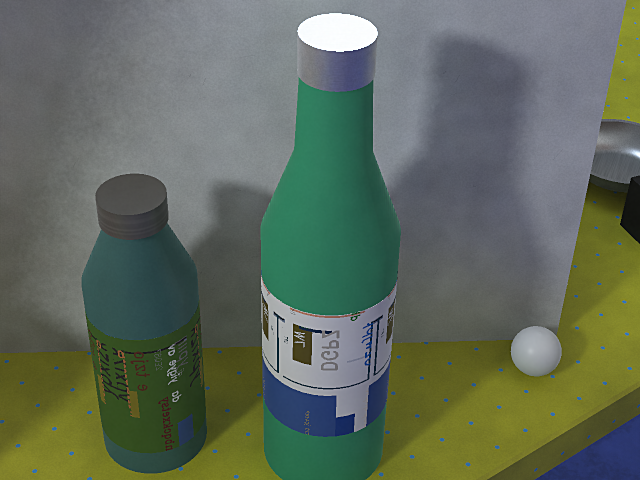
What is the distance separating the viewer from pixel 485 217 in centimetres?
57.0

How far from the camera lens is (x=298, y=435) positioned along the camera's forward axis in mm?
516

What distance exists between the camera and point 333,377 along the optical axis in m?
0.489

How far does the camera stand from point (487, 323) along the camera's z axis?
0.616 m

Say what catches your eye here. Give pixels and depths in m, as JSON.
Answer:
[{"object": "bottle", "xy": [144, 330], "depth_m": 0.486}]

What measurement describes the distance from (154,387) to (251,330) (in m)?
0.109

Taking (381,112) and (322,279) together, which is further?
(381,112)

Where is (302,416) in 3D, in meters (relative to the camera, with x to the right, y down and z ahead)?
(-0.008, 0.080, 0.507)

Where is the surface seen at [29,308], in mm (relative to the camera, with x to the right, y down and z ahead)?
(-153, 36, 589)

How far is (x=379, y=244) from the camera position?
457mm

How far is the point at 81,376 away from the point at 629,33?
554 millimetres

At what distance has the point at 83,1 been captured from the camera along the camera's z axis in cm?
48.3

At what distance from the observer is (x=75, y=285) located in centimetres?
58.1

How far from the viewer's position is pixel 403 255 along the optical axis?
0.582 metres

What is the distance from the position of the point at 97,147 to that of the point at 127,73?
0.143ft

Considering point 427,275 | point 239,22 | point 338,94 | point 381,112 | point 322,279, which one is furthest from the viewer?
point 427,275

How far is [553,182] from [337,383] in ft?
0.517

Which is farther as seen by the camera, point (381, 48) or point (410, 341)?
point (410, 341)
